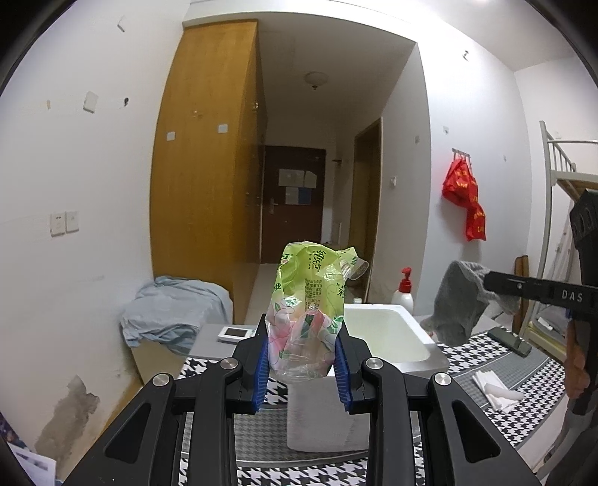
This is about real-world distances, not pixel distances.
[INFO] the spot at (x=321, y=211) / the spot at (x=353, y=332) distance: 12.2 feet.
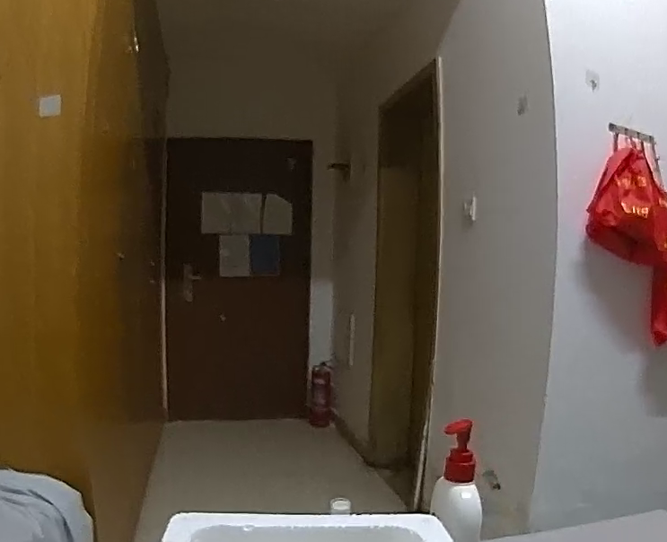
[INFO] the spot at (x=151, y=388) / the spot at (x=84, y=314) distance: 5.7 feet.
